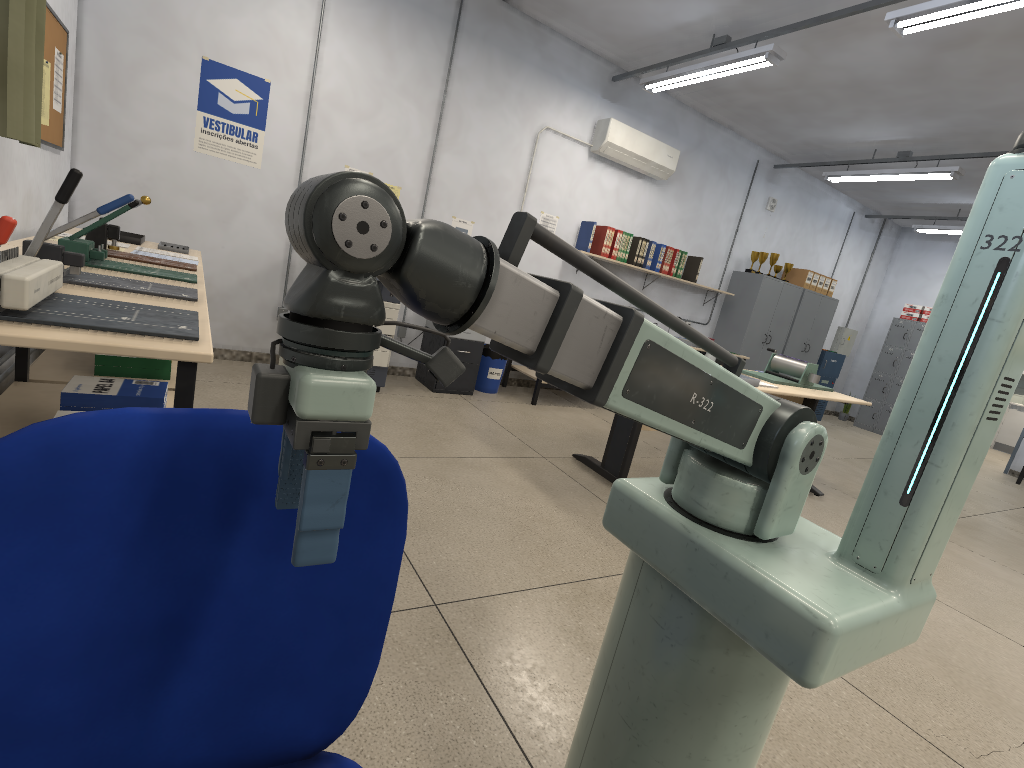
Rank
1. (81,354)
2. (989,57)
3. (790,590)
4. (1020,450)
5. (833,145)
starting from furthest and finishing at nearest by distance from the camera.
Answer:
(1020,450), (833,145), (989,57), (81,354), (790,590)

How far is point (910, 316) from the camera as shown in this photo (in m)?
7.936

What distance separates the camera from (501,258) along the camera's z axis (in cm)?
39.9

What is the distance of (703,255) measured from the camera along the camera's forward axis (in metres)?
6.346

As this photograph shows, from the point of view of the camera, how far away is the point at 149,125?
3403 millimetres

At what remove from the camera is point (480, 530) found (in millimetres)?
2331

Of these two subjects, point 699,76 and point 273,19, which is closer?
point 273,19

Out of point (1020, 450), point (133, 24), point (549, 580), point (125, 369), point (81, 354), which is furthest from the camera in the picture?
point (1020, 450)

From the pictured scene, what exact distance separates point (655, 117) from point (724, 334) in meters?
2.799

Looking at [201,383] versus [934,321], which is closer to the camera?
[934,321]

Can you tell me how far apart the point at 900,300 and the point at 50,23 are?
10398mm

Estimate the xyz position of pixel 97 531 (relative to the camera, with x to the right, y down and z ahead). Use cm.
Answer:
(-39.1, 13.9, 48.8)

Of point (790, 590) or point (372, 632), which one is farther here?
point (372, 632)

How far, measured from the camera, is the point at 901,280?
331.53 inches

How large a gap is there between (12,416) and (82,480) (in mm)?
1987

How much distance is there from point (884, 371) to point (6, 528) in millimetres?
9905

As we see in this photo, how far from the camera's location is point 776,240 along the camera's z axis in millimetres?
6960

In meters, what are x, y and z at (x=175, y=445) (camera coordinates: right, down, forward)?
(-0.338, 0.062, 0.520)

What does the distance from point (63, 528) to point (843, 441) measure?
310.94 inches

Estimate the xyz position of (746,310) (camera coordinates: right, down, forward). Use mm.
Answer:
(2927, -917, 6464)

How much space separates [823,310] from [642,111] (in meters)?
3.944

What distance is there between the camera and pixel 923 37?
349.9 cm

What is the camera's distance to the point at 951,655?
2203 millimetres
